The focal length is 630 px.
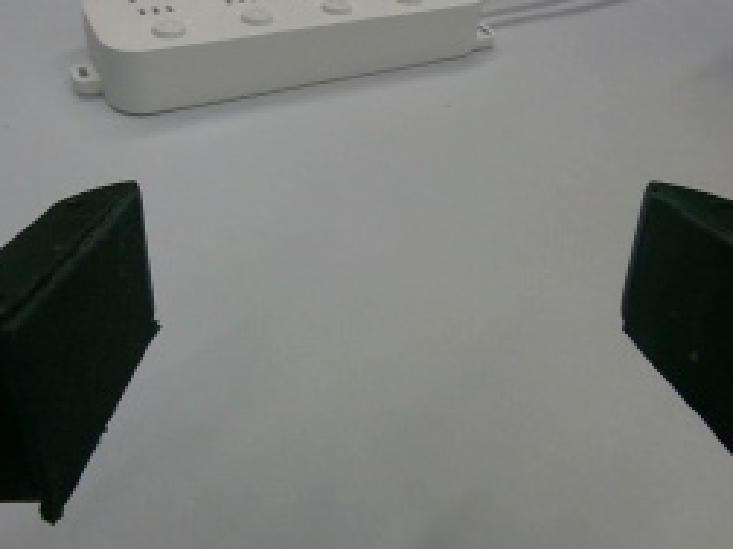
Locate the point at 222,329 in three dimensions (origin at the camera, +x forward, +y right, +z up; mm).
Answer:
(203, -46, -18)

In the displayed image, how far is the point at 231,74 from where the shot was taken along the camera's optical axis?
28.6cm

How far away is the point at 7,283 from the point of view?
0.07 metres

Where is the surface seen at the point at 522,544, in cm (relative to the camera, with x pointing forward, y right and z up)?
(16.4, 3.9, -6.9)

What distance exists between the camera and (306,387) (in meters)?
0.19

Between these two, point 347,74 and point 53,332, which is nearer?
point 53,332

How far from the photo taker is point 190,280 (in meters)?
0.22

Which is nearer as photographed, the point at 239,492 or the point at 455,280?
the point at 239,492

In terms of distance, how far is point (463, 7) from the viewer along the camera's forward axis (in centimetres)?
33.1

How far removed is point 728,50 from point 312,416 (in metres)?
0.37

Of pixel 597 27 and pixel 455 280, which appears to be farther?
pixel 597 27

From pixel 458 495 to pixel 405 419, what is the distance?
26 millimetres

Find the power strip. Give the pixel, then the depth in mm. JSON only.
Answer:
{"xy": [286, 30], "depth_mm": 287}

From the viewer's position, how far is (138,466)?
0.552ft

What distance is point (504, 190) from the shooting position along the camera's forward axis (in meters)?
0.27

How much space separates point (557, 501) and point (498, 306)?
0.230 ft

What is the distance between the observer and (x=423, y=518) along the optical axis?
167mm

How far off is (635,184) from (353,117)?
0.13 metres
